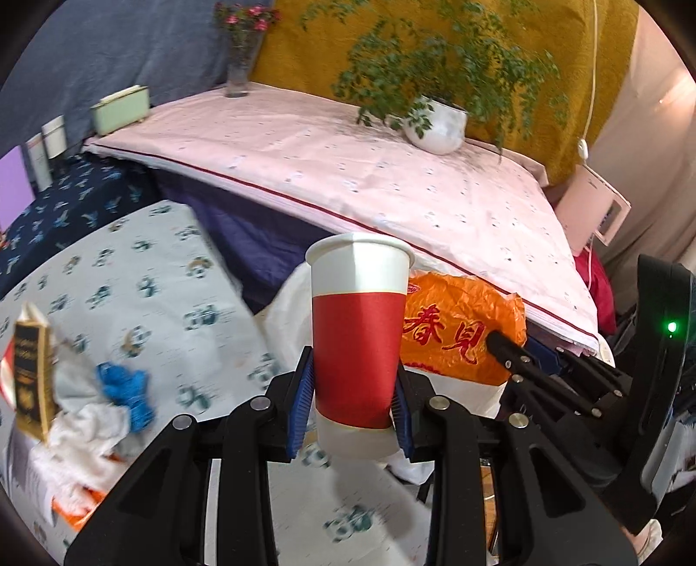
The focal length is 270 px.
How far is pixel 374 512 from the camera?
149 mm

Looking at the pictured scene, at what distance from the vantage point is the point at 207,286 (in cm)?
26.2

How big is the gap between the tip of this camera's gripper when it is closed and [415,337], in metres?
0.092

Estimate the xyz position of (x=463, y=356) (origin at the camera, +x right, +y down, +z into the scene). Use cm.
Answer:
(8.9, 5.8, 19.1)

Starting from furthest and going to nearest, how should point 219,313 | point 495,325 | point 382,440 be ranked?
point 219,313
point 495,325
point 382,440

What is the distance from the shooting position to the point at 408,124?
1.822 ft

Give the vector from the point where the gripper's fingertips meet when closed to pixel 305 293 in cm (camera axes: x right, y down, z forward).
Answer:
(-4.5, -2.3, 14.5)

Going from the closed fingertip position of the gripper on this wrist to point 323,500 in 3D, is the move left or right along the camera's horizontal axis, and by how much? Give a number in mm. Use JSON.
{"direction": "left", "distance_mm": 19}

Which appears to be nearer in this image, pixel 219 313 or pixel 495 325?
pixel 495 325

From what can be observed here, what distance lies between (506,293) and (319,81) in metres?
0.983

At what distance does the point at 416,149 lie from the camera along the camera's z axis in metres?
0.593

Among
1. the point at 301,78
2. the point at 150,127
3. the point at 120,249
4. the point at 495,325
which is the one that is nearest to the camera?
the point at 495,325

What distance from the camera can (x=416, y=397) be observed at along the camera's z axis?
8.2cm

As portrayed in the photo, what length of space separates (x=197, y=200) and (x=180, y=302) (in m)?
0.502

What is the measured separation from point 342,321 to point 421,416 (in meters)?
0.041

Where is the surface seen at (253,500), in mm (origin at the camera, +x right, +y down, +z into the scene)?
(-20, 46, 40)

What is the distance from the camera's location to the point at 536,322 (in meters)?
0.308

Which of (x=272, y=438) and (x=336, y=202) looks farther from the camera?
(x=336, y=202)

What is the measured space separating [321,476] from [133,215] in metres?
0.436

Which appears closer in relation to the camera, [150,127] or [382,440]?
[382,440]

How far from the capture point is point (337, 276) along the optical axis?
91 mm

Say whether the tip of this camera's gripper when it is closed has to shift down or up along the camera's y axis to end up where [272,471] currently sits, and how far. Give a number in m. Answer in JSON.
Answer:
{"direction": "down", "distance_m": 0.108}

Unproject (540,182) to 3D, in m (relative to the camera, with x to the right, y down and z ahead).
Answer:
(0.633, -0.331, 0.670)

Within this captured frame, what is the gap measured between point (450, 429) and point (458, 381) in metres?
0.150

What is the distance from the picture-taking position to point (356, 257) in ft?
0.294

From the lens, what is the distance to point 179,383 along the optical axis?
0.613 feet

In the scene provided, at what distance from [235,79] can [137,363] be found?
1015 millimetres
